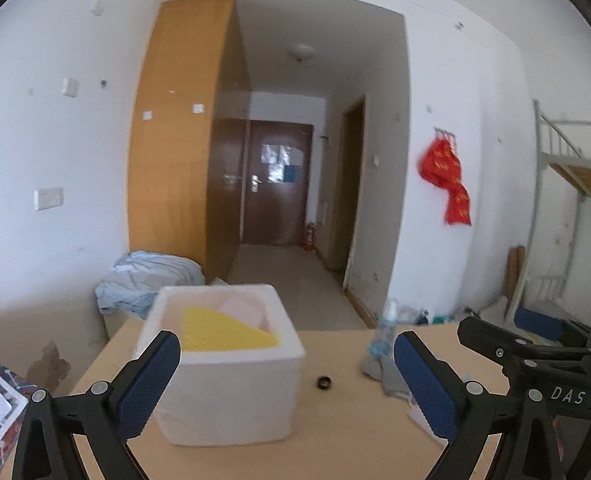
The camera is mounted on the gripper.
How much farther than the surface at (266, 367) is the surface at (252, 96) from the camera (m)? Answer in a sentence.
Relative to the camera, the surface at (252, 96) is deeper than the surface at (266, 367) by 3.39 metres.
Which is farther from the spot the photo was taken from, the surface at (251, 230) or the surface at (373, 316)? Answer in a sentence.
Comparing the surface at (373, 316) and the surface at (251, 230), the more distant object is the surface at (251, 230).
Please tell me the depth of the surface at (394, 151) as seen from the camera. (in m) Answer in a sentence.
The surface at (394, 151) lies at roughly 1.68 metres from the camera.
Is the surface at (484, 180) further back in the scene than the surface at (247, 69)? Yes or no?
no
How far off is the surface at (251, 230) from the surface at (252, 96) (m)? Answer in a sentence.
Going straight from the surface at (252, 96) to the surface at (251, 230) covers 2.24 metres.
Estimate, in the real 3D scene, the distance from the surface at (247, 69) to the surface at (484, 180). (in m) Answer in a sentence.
The 3D distance between the surface at (247, 69) and the surface at (484, 180) comes to 2.77 metres.
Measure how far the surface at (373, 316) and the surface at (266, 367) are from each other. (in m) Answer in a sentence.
The vector from the surface at (373, 316) to the surface at (266, 367) has a length of 1.84 metres.
